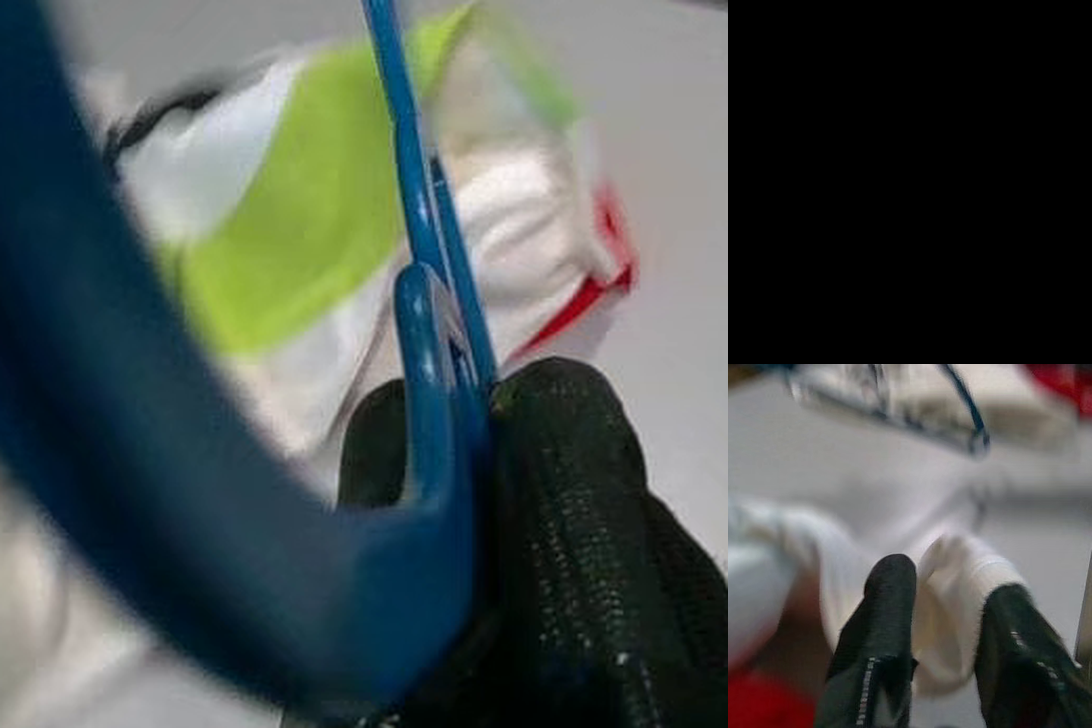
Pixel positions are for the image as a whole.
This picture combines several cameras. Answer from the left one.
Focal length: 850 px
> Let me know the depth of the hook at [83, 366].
I'd estimate 4.3 cm.
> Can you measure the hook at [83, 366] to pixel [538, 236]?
Just about 27.5 cm.
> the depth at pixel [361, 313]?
Its depth is about 29.5 cm.
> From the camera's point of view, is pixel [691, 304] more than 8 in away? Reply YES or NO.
YES
